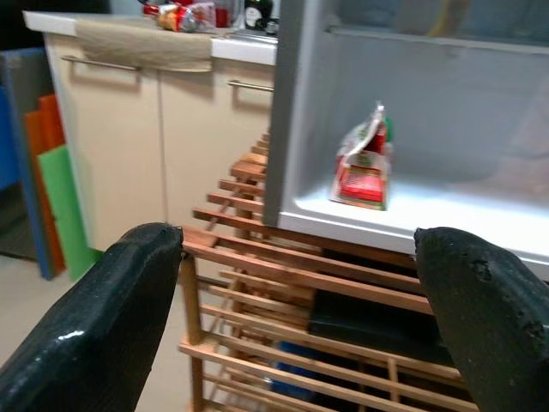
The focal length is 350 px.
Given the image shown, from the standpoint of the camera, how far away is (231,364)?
476 millimetres

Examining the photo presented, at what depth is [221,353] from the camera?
1.639ft

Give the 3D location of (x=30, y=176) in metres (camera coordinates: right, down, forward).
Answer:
(-0.668, -0.071, 0.949)

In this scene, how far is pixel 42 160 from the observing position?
94.1 centimetres

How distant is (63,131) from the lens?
3.204 ft

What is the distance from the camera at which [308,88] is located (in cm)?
34.5

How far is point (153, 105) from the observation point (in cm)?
86.8

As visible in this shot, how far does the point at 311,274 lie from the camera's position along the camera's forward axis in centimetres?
35.8

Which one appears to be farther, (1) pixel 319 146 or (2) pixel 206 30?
(2) pixel 206 30

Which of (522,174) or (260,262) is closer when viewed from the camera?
(260,262)

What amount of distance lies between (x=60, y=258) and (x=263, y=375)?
96.0 centimetres

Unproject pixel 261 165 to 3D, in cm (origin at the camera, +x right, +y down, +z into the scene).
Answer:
(-2.2, -6.3, 58.6)

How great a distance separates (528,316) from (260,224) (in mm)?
373

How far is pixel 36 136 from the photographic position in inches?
36.43

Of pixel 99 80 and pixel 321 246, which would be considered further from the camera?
pixel 99 80

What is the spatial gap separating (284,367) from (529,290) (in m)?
0.492

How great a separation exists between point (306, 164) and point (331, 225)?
0.085m

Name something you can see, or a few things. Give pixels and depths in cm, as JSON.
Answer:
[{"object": "snack packet", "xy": [363, 163], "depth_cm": 39.6}]
